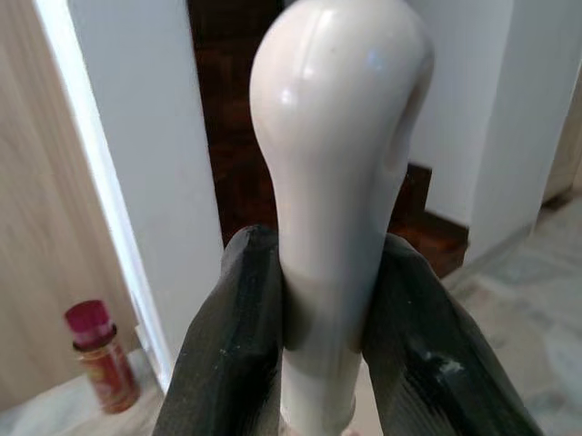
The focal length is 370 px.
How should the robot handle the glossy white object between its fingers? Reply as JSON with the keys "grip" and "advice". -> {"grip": "firm but gentle", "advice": "Keep even pressure from both fingers and move slowly, as the smooth surface could slip."}
Compare the depth of the red-capped bottle near (98, 355) and the surface at (166, 70); which is closer to the camera? -> surface at (166, 70)
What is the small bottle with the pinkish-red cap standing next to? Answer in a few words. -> a pale upright post or frame
What's the depth of the surface at (165, 310) in this frame in meters? Number only. -> 0.659
I'm trying to tell which is farther from the camera, the surface at (35, 174) or the surface at (163, 43). -> surface at (35, 174)
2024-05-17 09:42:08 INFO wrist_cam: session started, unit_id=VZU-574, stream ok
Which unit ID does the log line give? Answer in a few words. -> VZU-574
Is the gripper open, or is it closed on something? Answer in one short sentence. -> The gripper is closed on a glossy white object.
